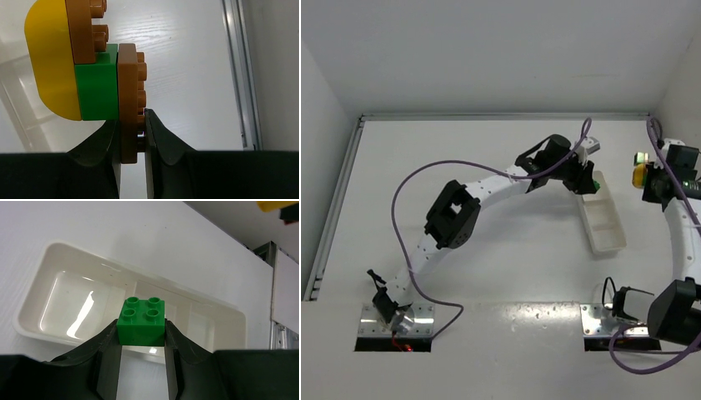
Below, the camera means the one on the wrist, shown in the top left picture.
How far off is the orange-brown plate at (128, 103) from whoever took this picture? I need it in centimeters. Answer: about 11.3cm
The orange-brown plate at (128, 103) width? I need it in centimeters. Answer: about 1.4cm
